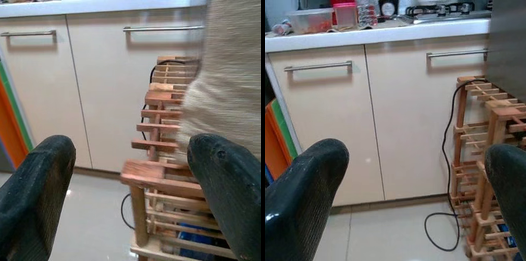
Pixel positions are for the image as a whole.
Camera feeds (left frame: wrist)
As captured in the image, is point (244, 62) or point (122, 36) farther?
point (122, 36)

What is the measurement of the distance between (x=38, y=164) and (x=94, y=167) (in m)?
0.96

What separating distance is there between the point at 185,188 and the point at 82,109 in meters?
0.66

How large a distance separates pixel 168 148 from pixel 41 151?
26.8 cm

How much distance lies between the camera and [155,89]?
49.0 centimetres

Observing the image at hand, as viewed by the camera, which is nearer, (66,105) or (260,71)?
(260,71)

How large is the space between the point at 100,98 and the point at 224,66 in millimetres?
637

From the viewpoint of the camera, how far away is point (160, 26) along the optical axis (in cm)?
62.9

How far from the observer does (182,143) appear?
25.3 cm

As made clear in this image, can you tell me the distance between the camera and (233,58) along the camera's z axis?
0.631 ft

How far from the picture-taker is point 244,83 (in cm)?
19.9

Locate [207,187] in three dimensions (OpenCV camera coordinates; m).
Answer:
(0.031, 0.023, 0.090)

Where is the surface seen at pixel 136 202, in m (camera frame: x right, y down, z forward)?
(0.008, 0.107, 0.326)

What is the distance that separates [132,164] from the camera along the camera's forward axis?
0.958 feet

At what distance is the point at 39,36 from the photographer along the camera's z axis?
2.368 feet

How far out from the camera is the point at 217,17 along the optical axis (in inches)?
7.20
